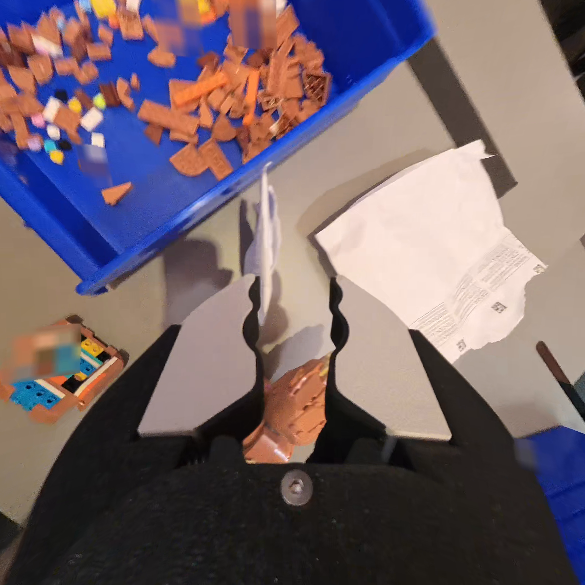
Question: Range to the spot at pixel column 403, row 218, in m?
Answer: Roughly 0.260 m.

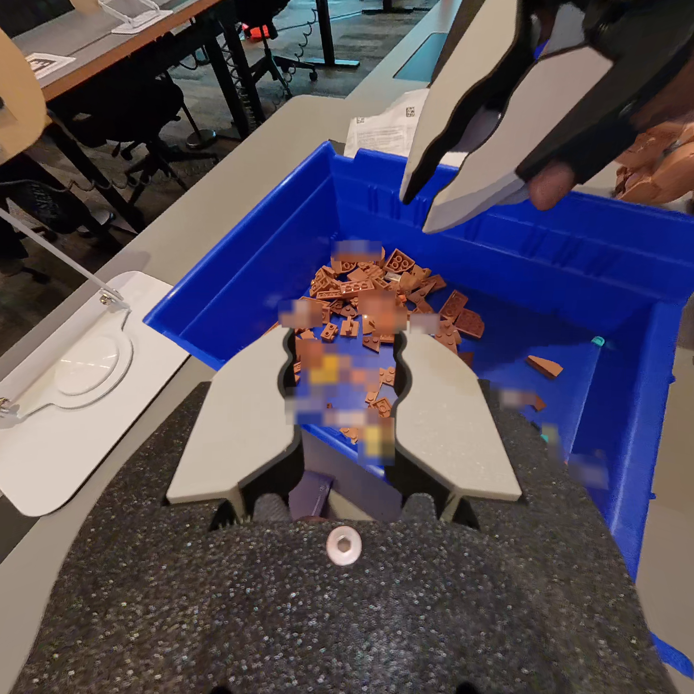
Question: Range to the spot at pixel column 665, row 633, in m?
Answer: Roughly 0.161 m.

